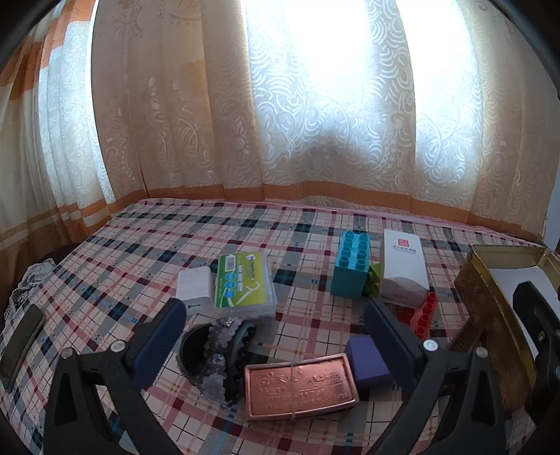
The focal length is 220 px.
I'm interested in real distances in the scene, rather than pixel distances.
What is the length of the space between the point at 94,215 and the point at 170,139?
39.9 cm

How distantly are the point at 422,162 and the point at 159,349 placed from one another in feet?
1.335

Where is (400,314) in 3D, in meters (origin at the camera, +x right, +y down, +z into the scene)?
(0.109, 0.065, 0.154)

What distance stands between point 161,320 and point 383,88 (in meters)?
0.366

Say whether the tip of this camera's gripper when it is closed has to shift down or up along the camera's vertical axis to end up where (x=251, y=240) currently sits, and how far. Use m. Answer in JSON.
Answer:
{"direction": "up", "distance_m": 0.033}

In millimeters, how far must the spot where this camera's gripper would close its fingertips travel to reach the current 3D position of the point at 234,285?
65

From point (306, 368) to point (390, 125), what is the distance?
0.333 meters

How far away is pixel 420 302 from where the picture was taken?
133mm

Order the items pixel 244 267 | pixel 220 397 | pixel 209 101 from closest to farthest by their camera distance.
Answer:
1. pixel 220 397
2. pixel 244 267
3. pixel 209 101

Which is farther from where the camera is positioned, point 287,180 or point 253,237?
point 287,180

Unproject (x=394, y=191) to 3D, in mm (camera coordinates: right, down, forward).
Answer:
(211, -84, 325)

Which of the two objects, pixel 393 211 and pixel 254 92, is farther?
pixel 393 211

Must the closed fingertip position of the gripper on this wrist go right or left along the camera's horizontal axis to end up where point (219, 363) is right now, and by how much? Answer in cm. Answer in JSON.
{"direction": "left", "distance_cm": 3.6}

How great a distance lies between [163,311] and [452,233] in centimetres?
41.3

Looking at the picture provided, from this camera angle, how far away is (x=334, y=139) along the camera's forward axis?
33.4 centimetres

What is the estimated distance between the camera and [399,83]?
208mm

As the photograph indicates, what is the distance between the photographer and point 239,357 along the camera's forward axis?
0.131m

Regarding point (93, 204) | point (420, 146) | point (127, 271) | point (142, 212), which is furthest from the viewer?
point (93, 204)

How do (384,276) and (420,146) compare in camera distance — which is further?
(420,146)

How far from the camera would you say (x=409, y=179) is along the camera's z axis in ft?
0.992

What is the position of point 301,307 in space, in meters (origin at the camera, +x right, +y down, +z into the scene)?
(0.026, 0.064, 0.195)

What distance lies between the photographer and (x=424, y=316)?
5.68 inches

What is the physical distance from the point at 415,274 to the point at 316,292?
10.2 cm

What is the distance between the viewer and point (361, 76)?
236 mm

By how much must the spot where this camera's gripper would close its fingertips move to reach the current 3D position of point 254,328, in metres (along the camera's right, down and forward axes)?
(-0.015, 0.034, 0.027)

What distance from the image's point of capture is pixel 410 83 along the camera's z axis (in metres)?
0.203

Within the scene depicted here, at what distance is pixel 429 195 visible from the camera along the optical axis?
0.306m
